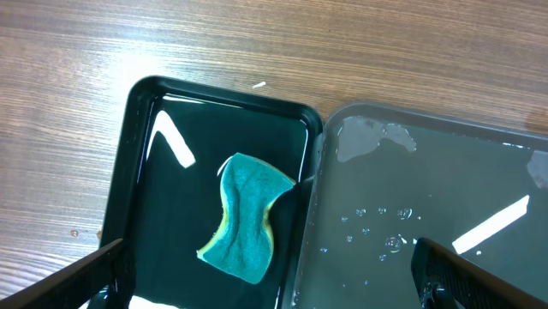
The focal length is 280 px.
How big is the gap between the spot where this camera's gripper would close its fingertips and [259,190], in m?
0.171

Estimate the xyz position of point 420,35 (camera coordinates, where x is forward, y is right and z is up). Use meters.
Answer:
(0.308, 0.164, 0.134)

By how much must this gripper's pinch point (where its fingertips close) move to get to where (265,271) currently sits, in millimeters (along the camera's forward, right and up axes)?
(178, -8, -81)

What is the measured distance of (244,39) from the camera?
303 mm

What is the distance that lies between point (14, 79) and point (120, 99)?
0.113 metres

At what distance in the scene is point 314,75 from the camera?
30.5 cm

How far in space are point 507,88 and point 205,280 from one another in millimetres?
397

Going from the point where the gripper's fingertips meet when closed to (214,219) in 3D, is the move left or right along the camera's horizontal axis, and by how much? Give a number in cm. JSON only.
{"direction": "left", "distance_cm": 6.3}

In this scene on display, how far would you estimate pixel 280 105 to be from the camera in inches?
11.02

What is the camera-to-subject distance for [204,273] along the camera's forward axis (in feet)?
0.971

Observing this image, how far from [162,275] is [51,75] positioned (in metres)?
0.245

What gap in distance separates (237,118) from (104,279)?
23.2cm

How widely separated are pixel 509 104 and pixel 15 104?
542mm

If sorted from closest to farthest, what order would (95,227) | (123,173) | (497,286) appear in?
(497,286)
(123,173)
(95,227)

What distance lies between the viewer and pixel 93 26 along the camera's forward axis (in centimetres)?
29.9

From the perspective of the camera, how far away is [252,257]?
270mm

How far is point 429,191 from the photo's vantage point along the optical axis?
0.997ft

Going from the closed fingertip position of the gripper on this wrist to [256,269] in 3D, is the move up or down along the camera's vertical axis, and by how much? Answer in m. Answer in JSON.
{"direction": "down", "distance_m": 0.078}

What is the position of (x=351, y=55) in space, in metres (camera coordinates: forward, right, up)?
(0.306, 0.085, 0.110)

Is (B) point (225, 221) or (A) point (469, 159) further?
(A) point (469, 159)

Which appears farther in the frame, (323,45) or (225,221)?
(323,45)

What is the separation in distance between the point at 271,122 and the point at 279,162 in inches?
1.74

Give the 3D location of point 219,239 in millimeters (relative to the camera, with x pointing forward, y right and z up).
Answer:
(268, -53, -81)

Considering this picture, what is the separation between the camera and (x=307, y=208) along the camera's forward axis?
0.294m

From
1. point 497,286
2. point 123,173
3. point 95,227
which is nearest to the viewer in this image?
point 497,286

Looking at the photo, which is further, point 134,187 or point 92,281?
point 134,187

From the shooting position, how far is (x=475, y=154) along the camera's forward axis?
0.306 m
